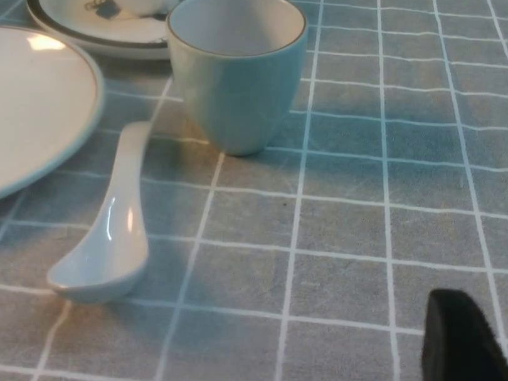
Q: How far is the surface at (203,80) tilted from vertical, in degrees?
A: 9 degrees.
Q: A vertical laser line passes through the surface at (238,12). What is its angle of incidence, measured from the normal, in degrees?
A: 71 degrees.
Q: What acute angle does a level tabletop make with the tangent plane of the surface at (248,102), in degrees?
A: 80 degrees.
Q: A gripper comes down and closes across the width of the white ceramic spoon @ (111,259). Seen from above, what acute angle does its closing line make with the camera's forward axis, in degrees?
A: 83 degrees.
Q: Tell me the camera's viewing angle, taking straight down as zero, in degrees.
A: 46 degrees.
